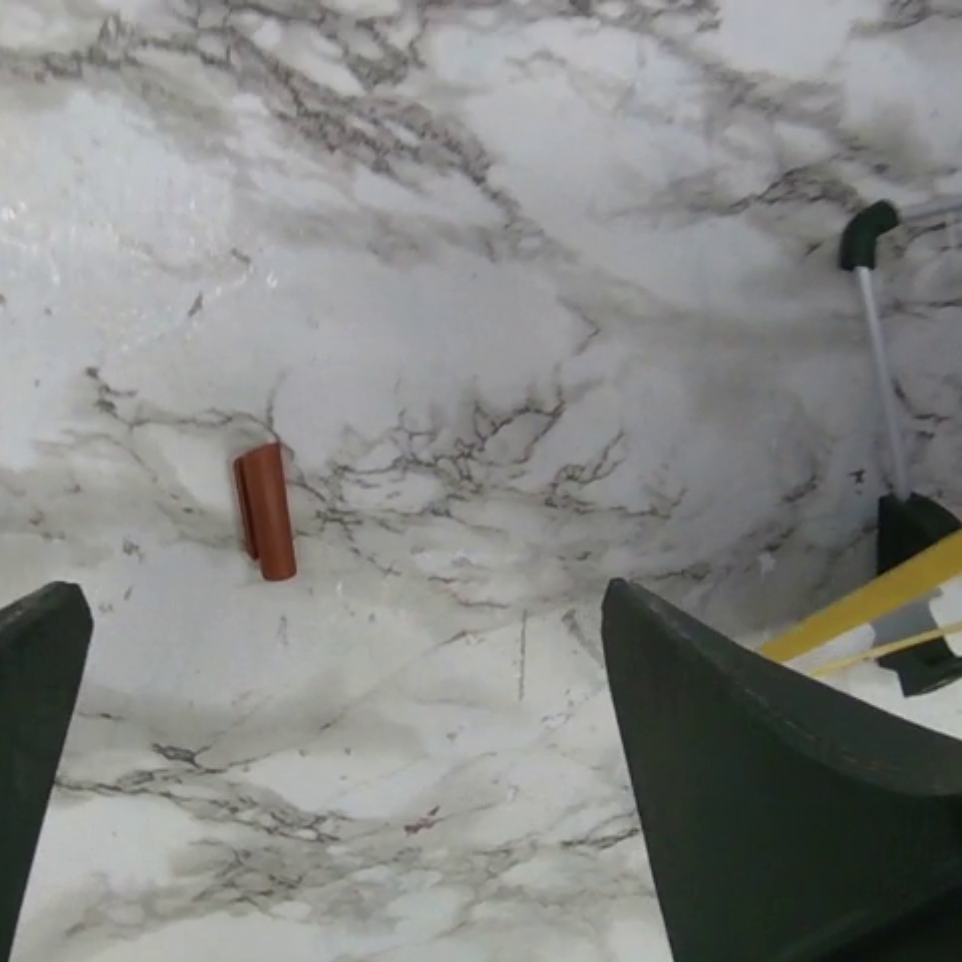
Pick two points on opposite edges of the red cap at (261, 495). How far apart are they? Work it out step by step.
Actual size ≈ 4.0 cm
Opposite edges: (255, 448), (272, 579)
Size in pixels = √((272 - 255)² + (579 - 448)²) = 132 px
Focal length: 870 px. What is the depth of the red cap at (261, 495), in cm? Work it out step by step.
Depth = focal length × actual size / size in pixels = 870 × 4.0 / 132 = 26.4 cm
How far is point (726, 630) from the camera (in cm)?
31.2
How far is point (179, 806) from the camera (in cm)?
27.9
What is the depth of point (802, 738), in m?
0.082
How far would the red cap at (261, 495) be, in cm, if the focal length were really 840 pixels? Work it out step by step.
Depth = focal length × actual size / size in pixels = 840 × 4.0 / 132 = 25.5 cm
